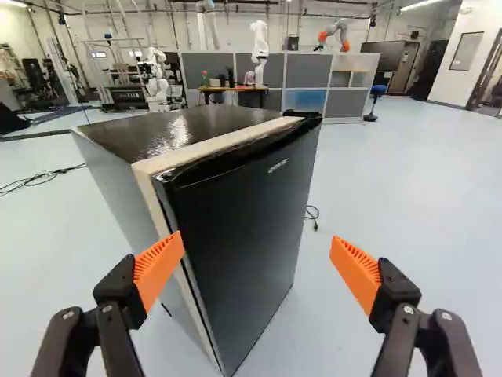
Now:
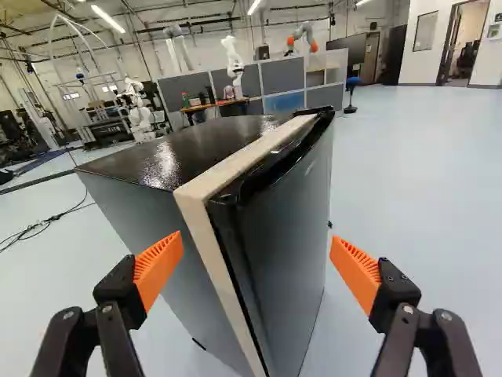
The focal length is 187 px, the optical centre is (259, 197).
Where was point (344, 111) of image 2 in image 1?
[364, 118]
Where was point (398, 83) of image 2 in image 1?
[427, 100]
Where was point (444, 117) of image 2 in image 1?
[463, 143]
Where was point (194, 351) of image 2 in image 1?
[162, 317]
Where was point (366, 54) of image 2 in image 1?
[401, 63]
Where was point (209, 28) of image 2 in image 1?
[245, 8]
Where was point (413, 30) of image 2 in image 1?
[454, 47]
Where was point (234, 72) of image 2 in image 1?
[257, 59]
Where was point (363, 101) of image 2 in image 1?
[386, 111]
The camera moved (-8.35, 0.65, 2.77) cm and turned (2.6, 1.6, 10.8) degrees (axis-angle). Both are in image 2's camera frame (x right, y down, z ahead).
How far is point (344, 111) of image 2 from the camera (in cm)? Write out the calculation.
Match in image 1: (364, 118)
Lens distortion: small
With the camera's turn undone = (364, 118) rotated by (-2.6, -1.6, -10.8) degrees = (340, 112)
Parallax in x = 340 - 344 = -4 px, too small to triangulate
Depth by eye: about 414.9 cm
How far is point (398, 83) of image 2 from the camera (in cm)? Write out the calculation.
Match in image 1: (427, 100)
Lens distortion: small
With the camera's turn undone = (427, 100) rotated by (-2.6, -1.6, -10.8) degrees = (395, 85)
Parallax in x = 395 - 398 = -3 px, too small to triangulate
Depth by eye: about 676.2 cm
